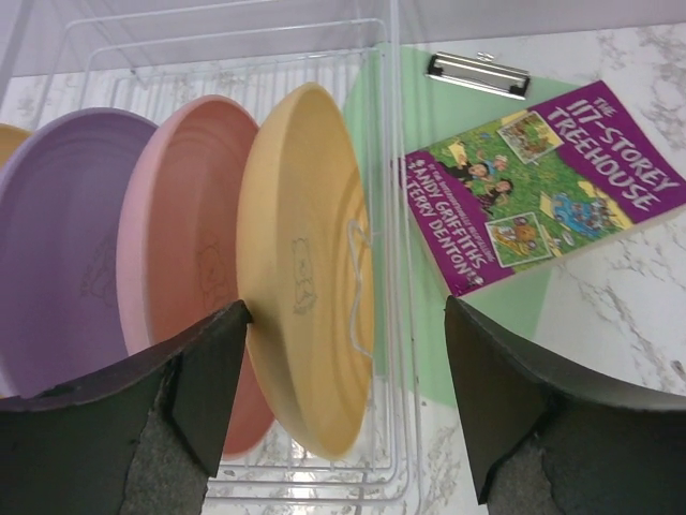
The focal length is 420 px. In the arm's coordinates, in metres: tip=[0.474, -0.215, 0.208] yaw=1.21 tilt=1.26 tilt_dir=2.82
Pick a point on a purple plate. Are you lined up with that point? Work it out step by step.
Purple plate: at (65, 179)
Spot straight below the gripper: (372, 364)
Offset right in the image ≈ -0.146 m
Offset up in the image ≈ 0.078 m
Image right, in the arm's axes = (cos(yaw), sin(yaw)) = (cos(1.21), sin(1.21)) = (0.353, 0.936)
Image up, in the arm's axes = (-sin(yaw), cos(yaw)) = (-0.936, 0.353)
Move = offset right × image right + offset up × image up = -0.146 × (0.353, 0.936) + 0.078 × (-0.936, 0.353) = (-0.125, -0.109) m
New position = tip + move = (0.474, -0.215) + (-0.125, -0.109) = (0.349, -0.324) m
Distance to move = √((-0.125)² + (-0.109)²) = 0.166 m
Lined up (within 0.02 m)? 0.166 ≥ 0.02, so no
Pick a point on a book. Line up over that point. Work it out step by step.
Book: at (516, 193)
Spot straight below the gripper: (372, 364)
Offset right in the image ≈ 0.115 m
Offset up in the image ≈ 0.130 m
Image right, in the arm's axes = (cos(yaw), sin(yaw)) = (cos(1.21), sin(1.21)) = (0.353, 0.936)
Image up, in the arm's axes = (-sin(yaw), cos(yaw)) = (-0.936, 0.353)
Move = offset right × image right + offset up × image up = 0.115 × (0.353, 0.936) + 0.130 × (-0.936, 0.353) = (-0.081, 0.154) m
New position = tip + move = (0.474, -0.215) + (-0.081, 0.154) = (0.393, -0.061) m
Distance to move = √((-0.081)² + 0.154²) = 0.174 m
Lined up already (within 0.02 m)? 0.174 ≥ 0.02, so no
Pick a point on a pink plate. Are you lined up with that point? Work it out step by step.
Pink plate: at (177, 224)
Spot straight below the gripper: (372, 364)
Offset right in the image ≈ -0.080 m
Offset up in the image ≈ 0.047 m
Image right, in the arm's axes = (cos(yaw), sin(yaw)) = (cos(1.21), sin(1.21)) = (0.353, 0.936)
Image up, in the arm's axes = (-sin(yaw), cos(yaw)) = (-0.936, 0.353)
Move = offset right × image right + offset up × image up = -0.080 × (0.353, 0.936) + 0.047 × (-0.936, 0.353) = (-0.072, -0.058) m
New position = tip + move = (0.474, -0.215) + (-0.072, -0.058) = (0.402, -0.273) m
Distance to move = √((-0.072)² + (-0.058)²) = 0.092 m
Lined up (within 0.02 m)? 0.092 ≥ 0.02, so no
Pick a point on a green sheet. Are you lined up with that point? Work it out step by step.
Green sheet: at (440, 109)
Spot straight below the gripper: (372, 364)
Offset right in the image ≈ 0.067 m
Offset up in the image ≈ 0.234 m
Image right, in the arm's axes = (cos(yaw), sin(yaw)) = (cos(1.21), sin(1.21)) = (0.353, 0.936)
Image up, in the arm's axes = (-sin(yaw), cos(yaw)) = (-0.936, 0.353)
Move = offset right × image right + offset up × image up = 0.067 × (0.353, 0.936) + 0.234 × (-0.936, 0.353) = (-0.195, 0.145) m
New position = tip + move = (0.474, -0.215) + (-0.195, 0.145) = (0.279, -0.070) m
Distance to move = √((-0.195)² + 0.145²) = 0.243 m
Lined up (within 0.02 m)? 0.243 ≥ 0.02, so no
